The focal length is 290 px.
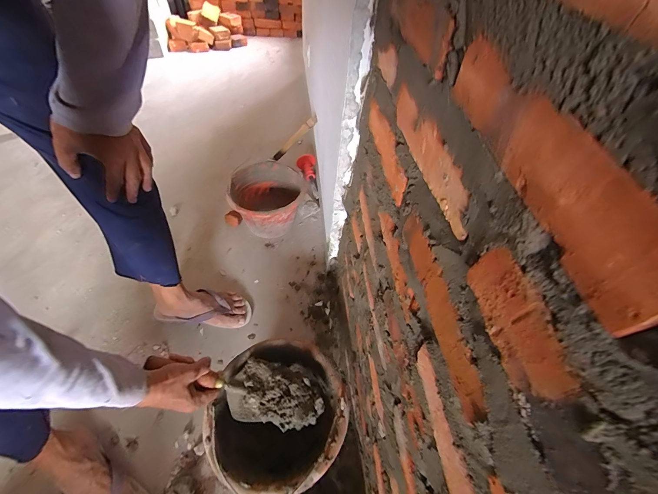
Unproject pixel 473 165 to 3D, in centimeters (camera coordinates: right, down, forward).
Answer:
(9.7, -5.5, 19.5)

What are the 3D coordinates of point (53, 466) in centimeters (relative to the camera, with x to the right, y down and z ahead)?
(-47.0, 37.4, 49.7)

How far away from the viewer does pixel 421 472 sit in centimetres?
31.4

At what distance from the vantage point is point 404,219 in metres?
0.325

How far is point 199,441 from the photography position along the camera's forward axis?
2.021 ft

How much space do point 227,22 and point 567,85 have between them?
2.390 meters

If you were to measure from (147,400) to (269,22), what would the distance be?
2322 mm

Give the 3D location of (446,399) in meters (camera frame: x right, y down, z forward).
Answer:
(0.100, 0.130, 0.249)

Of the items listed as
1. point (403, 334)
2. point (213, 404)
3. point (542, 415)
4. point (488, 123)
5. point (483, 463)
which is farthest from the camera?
point (213, 404)

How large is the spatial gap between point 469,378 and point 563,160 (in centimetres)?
15.4

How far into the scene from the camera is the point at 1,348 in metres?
0.272

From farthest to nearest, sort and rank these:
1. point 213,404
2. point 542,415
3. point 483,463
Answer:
point 213,404, point 483,463, point 542,415

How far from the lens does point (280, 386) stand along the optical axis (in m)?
0.530

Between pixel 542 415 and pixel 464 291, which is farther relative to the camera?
pixel 464 291

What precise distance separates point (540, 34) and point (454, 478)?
30.5cm

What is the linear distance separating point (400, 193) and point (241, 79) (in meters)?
1.819

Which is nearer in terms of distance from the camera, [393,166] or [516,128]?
[516,128]

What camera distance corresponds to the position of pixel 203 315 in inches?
29.93

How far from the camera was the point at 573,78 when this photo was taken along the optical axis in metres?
0.124

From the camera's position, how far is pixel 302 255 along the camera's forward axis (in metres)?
0.951

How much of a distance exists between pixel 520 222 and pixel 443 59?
6.12 inches

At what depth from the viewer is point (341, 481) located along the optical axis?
59.2cm
